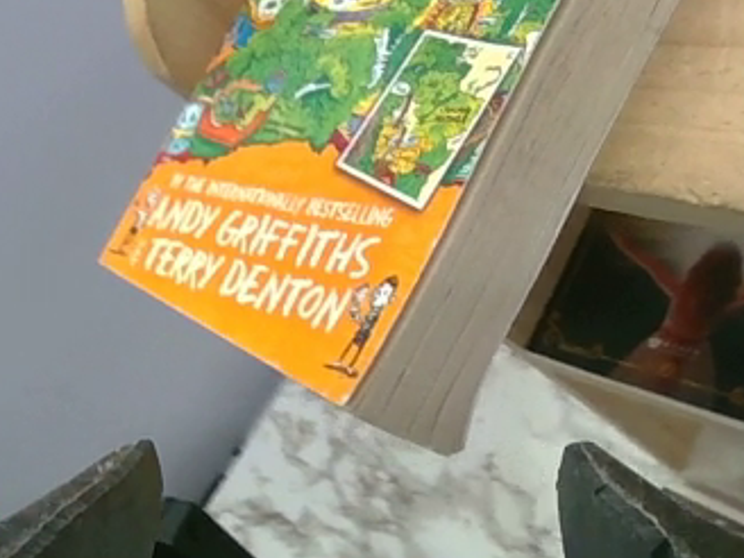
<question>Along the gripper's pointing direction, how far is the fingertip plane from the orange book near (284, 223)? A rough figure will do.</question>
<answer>8 centimeters</answer>
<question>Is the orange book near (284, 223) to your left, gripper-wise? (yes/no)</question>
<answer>yes</answer>
